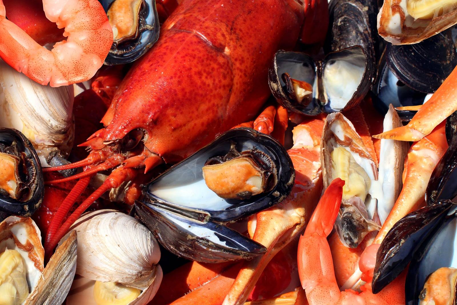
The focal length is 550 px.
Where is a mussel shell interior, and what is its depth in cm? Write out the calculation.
Location: (204, 199)
Opposite edges: (148, 196), (291, 162)
Size in the image = √((291 - 148)² + (196 - 162)²) = 147 px
Physical size ≈ 6.2 cm
Distance = focal length × physical size / size in the image = 550 × 6.2 / 147 = 23.2 cm
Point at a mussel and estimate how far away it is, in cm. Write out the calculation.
Location: (211, 210)
Opposite edges: (156, 237), (284, 149)
Size in the image = √((284 - 156)² + (237 - 149)²) = 155 px
Physical size ≈ 6.3 cm
Distance = focal length × physical size / size in the image = 550 × 6.3 / 155 = 22.4 cm
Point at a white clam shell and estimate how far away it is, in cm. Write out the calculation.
Location: (116, 249)
Opposite edges: (75, 224), (159, 281)
Size in the image = √((159 - 75)² + (281 - 224)²) = 102 px
Physical size ≈ 4.1 cm
Distance = focal length × physical size / size in the image = 550 × 4.1 / 102 = 22.1 cm
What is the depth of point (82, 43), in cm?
22.1
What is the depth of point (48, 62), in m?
0.218
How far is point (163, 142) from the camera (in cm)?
23.8
